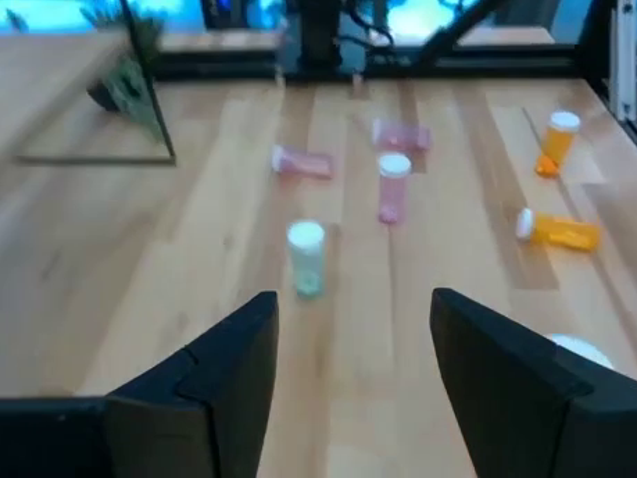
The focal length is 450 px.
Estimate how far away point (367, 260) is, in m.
0.389
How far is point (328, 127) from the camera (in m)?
0.546
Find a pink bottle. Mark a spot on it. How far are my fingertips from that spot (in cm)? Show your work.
Where the fingertips would meet: at (354, 310), depth ≈ 11.0 cm
Pink bottle: at (393, 160), depth ≈ 38.6 cm
Ahead = object depth - fingertip depth = 38.6 - 11.0 = 27.6 cm
Right of the fingertips ≈ 5.9 cm
Down from the fingertips ≈ -8.1 cm
Straight-line distance = √(ahead² + right² + down²) = √(27.6² + 5.9² + (-8.1)²) = 29.4 cm
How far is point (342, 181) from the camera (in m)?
0.470
